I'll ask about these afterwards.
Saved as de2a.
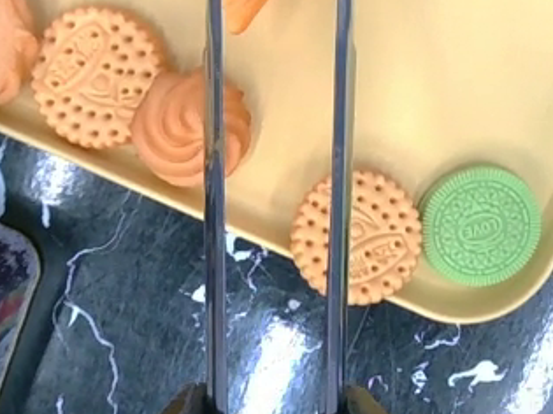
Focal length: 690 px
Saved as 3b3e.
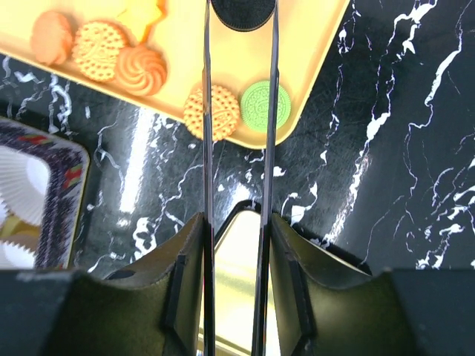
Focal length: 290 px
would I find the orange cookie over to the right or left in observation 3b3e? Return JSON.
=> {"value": "left"}
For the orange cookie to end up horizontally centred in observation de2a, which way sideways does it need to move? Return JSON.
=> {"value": "right"}
